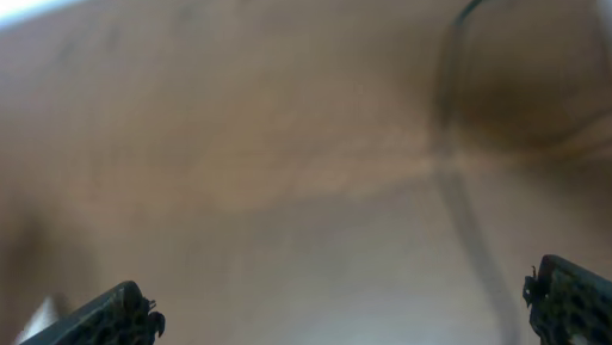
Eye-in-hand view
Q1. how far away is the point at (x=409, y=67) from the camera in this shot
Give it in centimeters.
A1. Estimated at 36.0 centimeters.

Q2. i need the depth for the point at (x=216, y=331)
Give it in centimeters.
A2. That's 36.6 centimeters.

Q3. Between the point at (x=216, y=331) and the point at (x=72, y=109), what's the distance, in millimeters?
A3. ~349 millimeters

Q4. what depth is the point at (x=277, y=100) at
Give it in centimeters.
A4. Approximately 40.3 centimeters.

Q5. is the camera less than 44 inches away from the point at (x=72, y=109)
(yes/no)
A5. Yes

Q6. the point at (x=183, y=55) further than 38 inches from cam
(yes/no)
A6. No

